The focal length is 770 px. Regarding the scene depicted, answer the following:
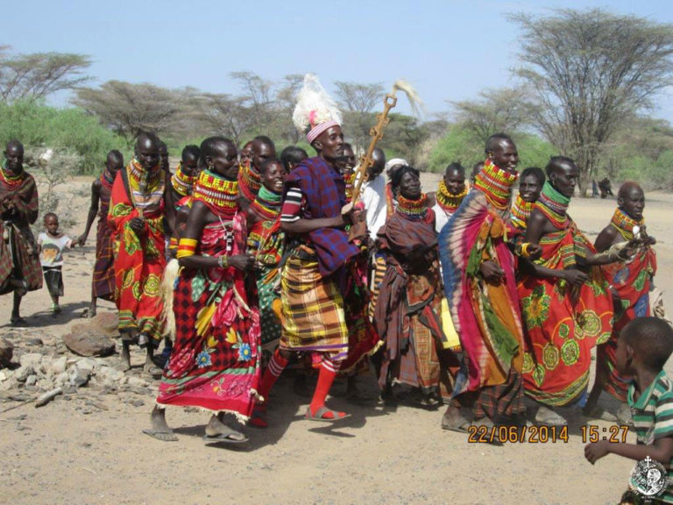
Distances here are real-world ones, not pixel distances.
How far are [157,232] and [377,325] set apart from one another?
2.13 meters

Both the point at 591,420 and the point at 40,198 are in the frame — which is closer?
the point at 591,420

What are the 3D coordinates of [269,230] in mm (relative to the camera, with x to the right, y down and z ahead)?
(-529, -176, 6082)

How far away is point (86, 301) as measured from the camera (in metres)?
9.93

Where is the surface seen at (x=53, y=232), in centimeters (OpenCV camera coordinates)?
(-343, -24, 934)

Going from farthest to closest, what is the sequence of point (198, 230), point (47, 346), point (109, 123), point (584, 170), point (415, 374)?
1. point (109, 123)
2. point (584, 170)
3. point (47, 346)
4. point (415, 374)
5. point (198, 230)

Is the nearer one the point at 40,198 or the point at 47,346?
the point at 47,346

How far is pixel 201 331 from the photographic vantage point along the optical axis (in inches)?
191

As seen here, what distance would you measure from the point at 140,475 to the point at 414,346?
7.60ft

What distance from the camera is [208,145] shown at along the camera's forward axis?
4945mm

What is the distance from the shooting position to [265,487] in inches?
172

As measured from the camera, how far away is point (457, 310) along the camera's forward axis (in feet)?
17.4

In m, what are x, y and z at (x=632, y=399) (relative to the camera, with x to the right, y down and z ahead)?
(1.27, 0.63, 3.31)

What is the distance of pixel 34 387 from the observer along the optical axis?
5969 millimetres

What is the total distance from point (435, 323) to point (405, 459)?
126cm

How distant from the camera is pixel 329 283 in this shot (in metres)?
5.24

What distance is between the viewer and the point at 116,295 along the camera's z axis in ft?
22.0

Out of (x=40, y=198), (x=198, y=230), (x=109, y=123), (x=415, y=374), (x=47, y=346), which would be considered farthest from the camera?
(x=109, y=123)

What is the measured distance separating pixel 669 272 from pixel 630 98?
22150 mm

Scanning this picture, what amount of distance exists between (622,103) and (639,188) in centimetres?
3028

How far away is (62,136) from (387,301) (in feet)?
74.7

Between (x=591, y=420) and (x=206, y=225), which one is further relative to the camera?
(x=591, y=420)

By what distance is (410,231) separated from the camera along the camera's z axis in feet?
19.5
